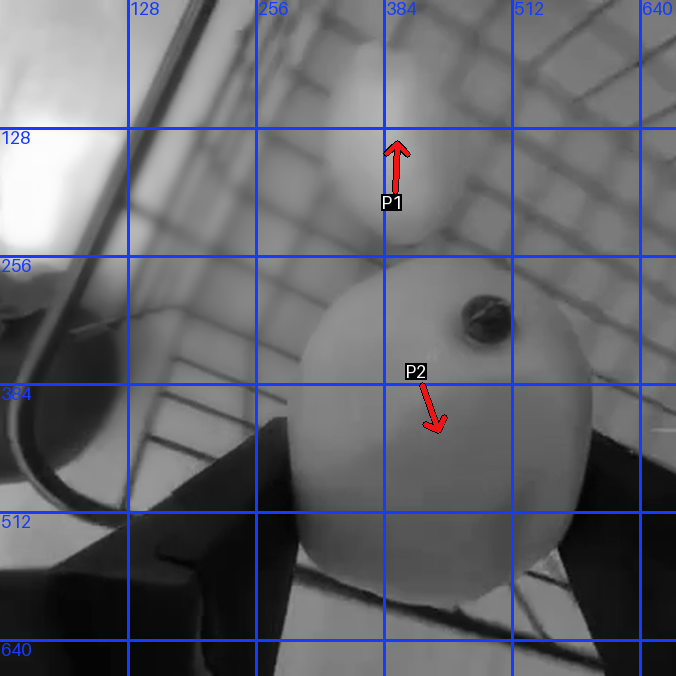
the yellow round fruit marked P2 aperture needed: 0.041 m.
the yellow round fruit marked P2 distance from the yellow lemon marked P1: 0.143 m.
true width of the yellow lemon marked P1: 0.049 m.
